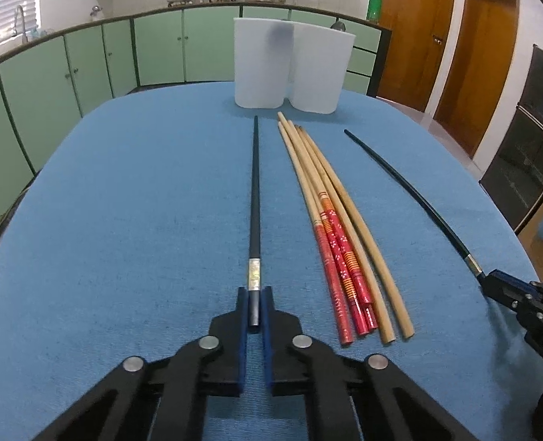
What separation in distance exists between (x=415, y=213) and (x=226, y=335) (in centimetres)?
19.2

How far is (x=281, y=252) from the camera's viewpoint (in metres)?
0.151

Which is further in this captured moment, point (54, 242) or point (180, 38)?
point (180, 38)

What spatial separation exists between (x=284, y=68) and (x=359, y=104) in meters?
0.184

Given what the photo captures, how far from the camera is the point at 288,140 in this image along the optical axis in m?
0.236

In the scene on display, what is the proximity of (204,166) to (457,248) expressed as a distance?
0.237 meters

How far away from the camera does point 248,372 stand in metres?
0.101

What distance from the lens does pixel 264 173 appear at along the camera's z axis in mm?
202

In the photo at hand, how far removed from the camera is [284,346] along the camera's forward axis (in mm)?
82

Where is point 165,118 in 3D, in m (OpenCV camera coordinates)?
(-0.129, -0.129, 0.266)

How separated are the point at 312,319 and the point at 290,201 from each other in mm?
90

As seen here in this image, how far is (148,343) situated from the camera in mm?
101

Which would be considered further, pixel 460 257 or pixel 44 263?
pixel 460 257

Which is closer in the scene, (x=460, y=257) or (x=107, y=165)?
(x=460, y=257)

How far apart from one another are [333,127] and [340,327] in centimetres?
24.6

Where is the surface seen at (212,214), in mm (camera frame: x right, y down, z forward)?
(-40, -4, 166)

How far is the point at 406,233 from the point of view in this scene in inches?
6.96

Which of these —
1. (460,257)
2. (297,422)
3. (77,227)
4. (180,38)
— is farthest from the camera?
(180,38)

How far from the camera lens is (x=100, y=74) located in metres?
1.181

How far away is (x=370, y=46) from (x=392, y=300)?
213.1 cm

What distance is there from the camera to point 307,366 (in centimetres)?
7.0

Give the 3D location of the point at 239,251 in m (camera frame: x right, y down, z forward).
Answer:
(-0.019, 0.019, 0.148)

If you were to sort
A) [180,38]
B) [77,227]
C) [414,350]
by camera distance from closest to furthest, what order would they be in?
[414,350]
[77,227]
[180,38]
